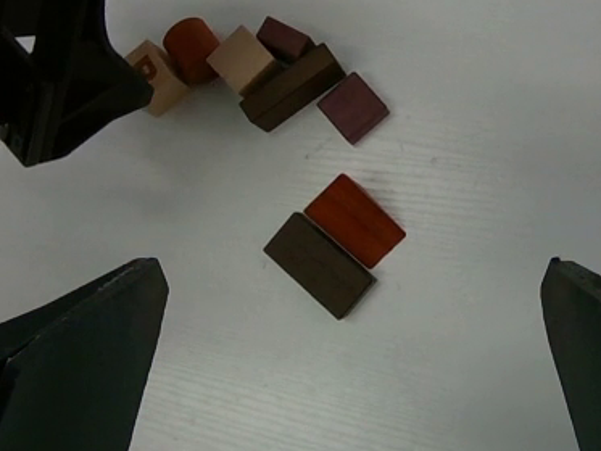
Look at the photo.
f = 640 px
camera distance: the spot at (84, 153) less than the red-orange block at (356, 218)?
Answer: No
camera distance: the spot at (118, 5) less than the dark brown block at (316, 264)?
Answer: No
Quick one: depth of the spot at (273, 33)?
Answer: 354 mm
